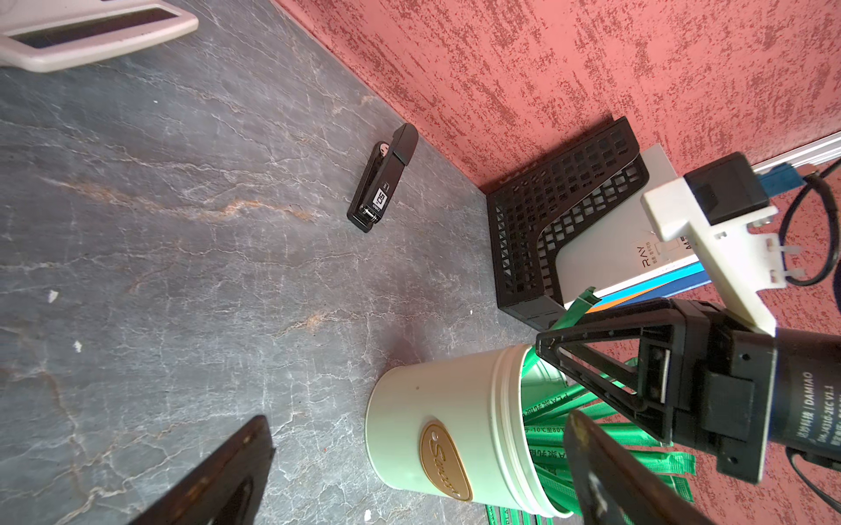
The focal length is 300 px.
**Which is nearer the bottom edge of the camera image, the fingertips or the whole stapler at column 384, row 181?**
the fingertips

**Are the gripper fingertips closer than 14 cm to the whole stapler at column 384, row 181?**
no

